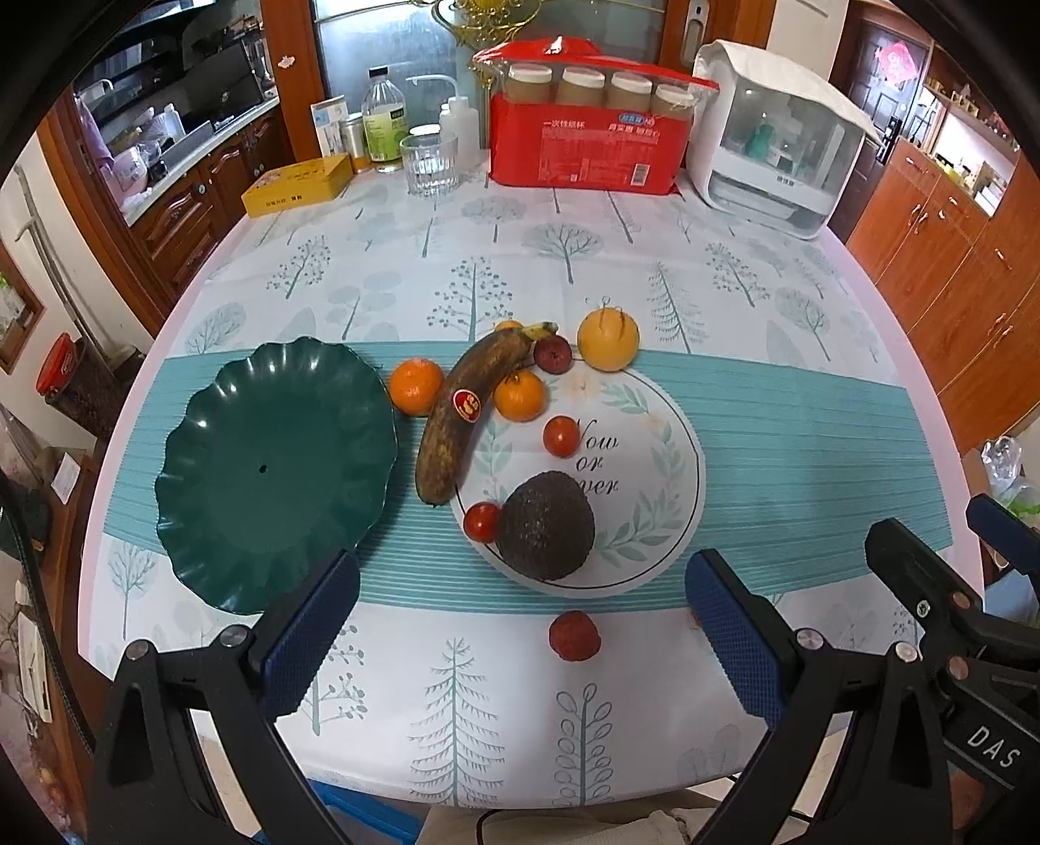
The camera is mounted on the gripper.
(1) Hey, quick question: would the yellow-orange fruit located at (608,338) be too wide for the gripper if the fingers open to 40 mm?
Solution: yep
(2) Is the dark avocado thinner than 40 mm across?
Solution: nope
(3) to bring the yellow-orange fruit located at (608,338) to the yellow box located at (296,185), closer to camera or farther from camera?
Solution: farther
